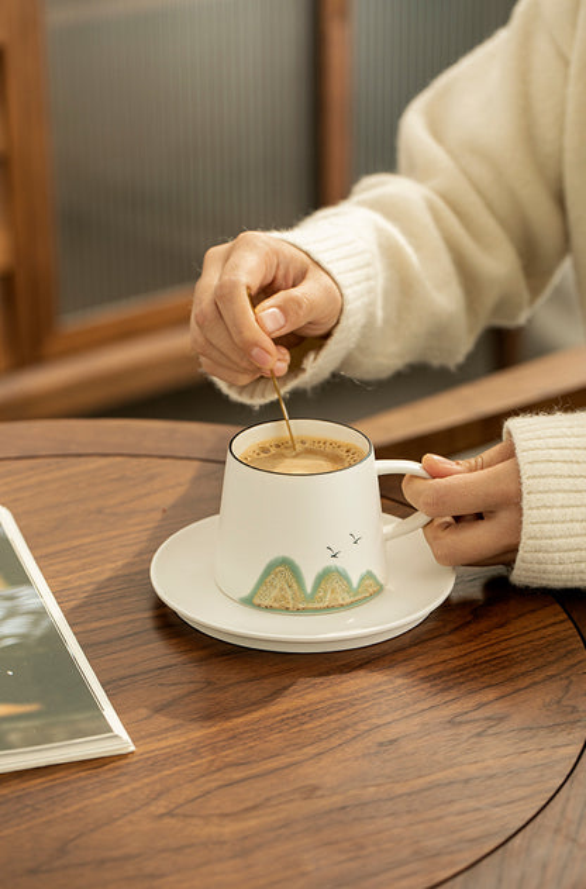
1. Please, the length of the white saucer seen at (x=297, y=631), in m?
About 0.144 m, I think.
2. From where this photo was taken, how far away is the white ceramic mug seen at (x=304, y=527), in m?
The camera is 0.818 m from the white ceramic mug seen at (x=304, y=527).
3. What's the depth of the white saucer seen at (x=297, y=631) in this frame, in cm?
The depth is 82.2 cm.
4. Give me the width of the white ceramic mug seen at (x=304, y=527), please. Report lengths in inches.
Around 4.0 in, I'd say.
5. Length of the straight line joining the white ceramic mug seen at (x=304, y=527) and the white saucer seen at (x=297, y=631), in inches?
Looks like 2.1 in.
